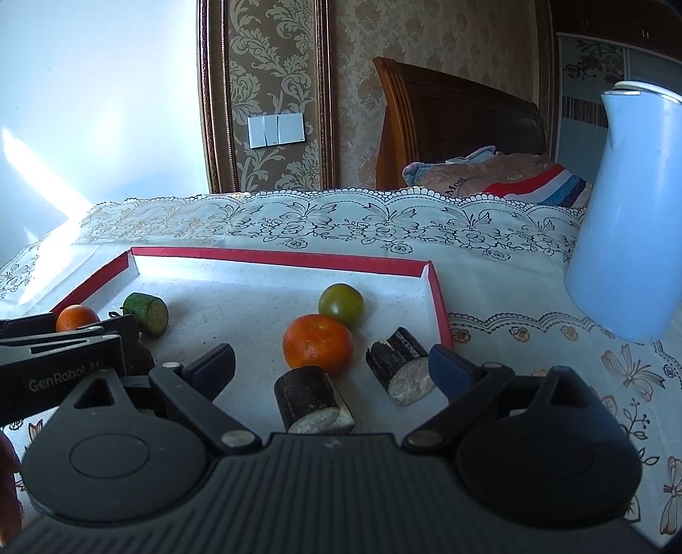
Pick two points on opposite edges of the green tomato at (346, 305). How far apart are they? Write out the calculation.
Physical size ≈ 3.2 cm
Endpoints: (322, 293), (363, 313)
Apparent size = √((363 − 322)² + (313 − 293)²) = 46 px
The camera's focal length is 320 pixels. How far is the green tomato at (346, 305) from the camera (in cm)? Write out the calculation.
Depth = focal length × physical size / apparent size = 320 × 3.2 / 46 = 22.3 cm
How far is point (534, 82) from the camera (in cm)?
176.2
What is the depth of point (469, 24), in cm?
116.6
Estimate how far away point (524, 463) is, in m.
0.043
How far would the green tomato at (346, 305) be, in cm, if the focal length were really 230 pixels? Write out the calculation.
Depth = focal length × physical size / apparent size = 230 × 3.2 / 46 = 16.0 cm
